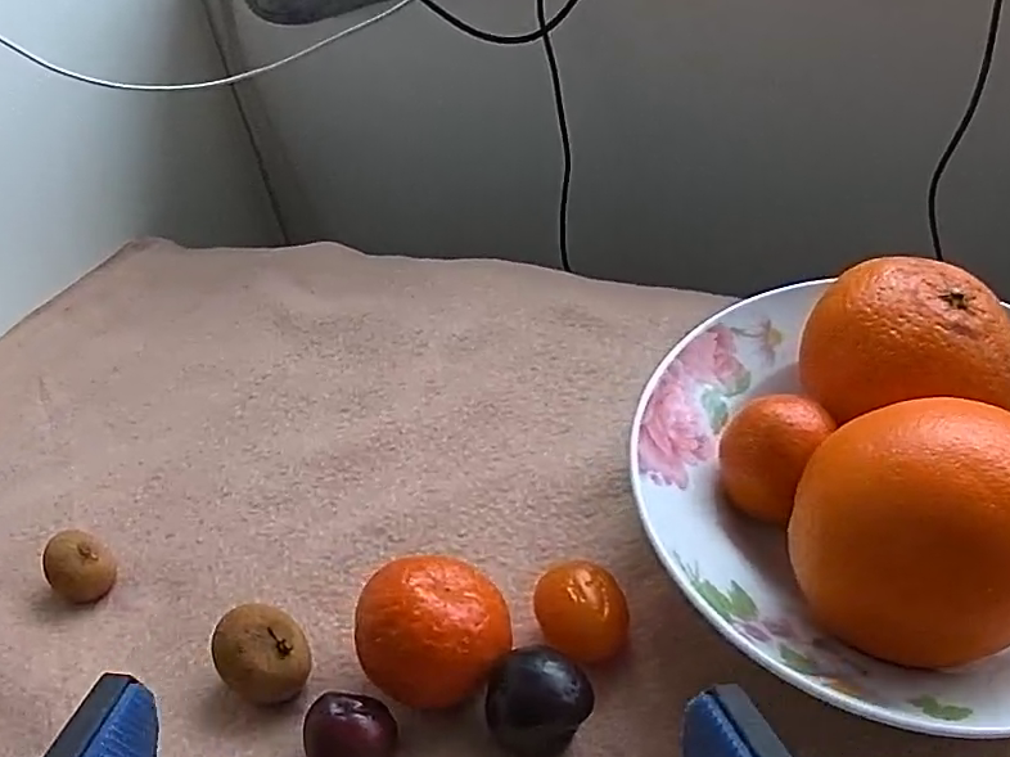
<question>Suppose a coordinate system puts the dark plum at a higher x than the small mandarin at pixel (772, 456). Toward which image side, left or right, does x increase?
A. right
B. left</question>
<answer>B.</answer>
<question>If x runs from the photo's left edge rightward, is the cherry at pixel (348, 733)'s x minus the kumquat's x negative?
A. no
B. yes</question>
<answer>B.</answer>
<question>Measured horizontally, which is nearer the right border of the photo: the cherry at pixel (348, 733) or the small mandarin at pixel (772, 456)?
A. the cherry
B. the small mandarin</question>
<answer>B.</answer>
